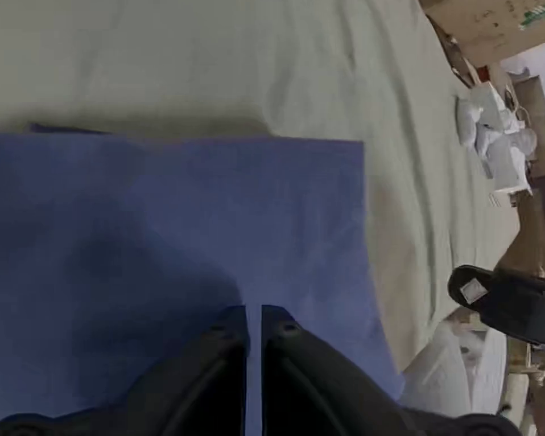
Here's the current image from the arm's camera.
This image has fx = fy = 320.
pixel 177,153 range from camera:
13.4 cm
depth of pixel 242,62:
20.0 cm
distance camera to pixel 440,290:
35.0 cm
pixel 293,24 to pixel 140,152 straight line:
19.7 cm
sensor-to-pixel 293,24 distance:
24.4 cm
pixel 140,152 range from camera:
12.4 cm
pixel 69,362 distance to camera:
10.2 cm
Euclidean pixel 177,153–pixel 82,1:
11.0 cm
